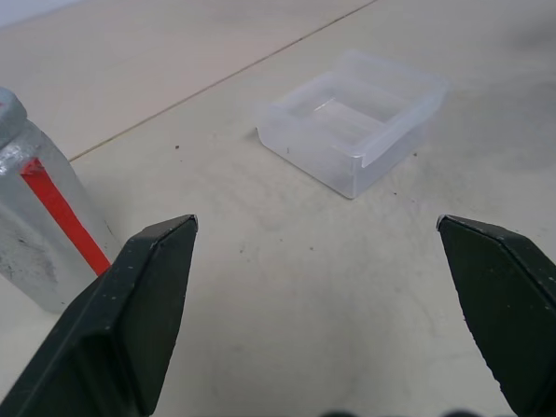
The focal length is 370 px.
- est. distance the jar @ <32, 215> to the box @ <354, 121>: 0.221 m.
- the jar @ <32, 215> distance from lens: 0.159 m.
- farther of point <280, 404> and the box @ <354, 121>: The box @ <354, 121>.
- point <8, 252> vs point <187, 147> closest: Point <8, 252>.
- Euclidean distance point <390, 297> to point <187, 147>: 0.186 m.
- depth reading for point <397, 94>: 0.273 m.
- depth offset point <390, 297> relative to point <60, 323>: 0.129 m.
- distance from camera to point <515, 362>: 0.071 m.
